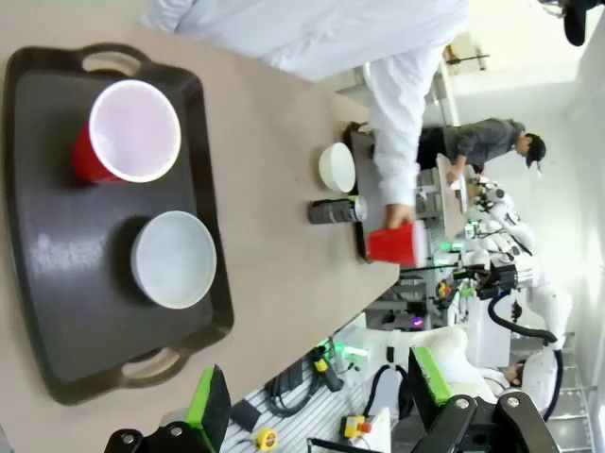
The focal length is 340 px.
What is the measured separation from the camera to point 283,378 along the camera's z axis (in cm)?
81.6

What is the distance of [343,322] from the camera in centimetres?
82.4

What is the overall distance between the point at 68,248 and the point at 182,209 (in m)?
0.172

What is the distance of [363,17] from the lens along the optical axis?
53.9 centimetres

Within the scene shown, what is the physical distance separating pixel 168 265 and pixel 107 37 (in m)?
0.316

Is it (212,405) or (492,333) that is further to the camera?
(492,333)

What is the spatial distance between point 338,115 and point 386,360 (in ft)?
2.541

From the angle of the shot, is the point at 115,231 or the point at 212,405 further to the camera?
the point at 115,231

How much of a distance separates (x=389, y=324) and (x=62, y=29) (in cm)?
290.1

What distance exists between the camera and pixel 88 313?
0.324 meters

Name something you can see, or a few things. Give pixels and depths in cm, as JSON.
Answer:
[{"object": "white bowl", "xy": [173, 259], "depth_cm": 42.1}, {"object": "tray", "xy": [39, 188], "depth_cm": 28.3}, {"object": "red cup", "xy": [134, 130], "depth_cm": 33.6}, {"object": "can", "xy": [334, 210], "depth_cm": 66.9}]

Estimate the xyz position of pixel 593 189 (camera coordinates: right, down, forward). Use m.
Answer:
(3.929, -0.576, 3.408)

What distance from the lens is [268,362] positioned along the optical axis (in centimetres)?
58.0

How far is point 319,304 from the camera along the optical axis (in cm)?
72.9

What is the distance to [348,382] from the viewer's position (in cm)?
107.2

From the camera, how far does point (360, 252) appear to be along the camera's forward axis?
921mm

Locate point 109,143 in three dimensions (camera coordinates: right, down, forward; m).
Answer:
(-0.229, -0.105, 0.354)

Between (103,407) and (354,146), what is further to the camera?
(354,146)
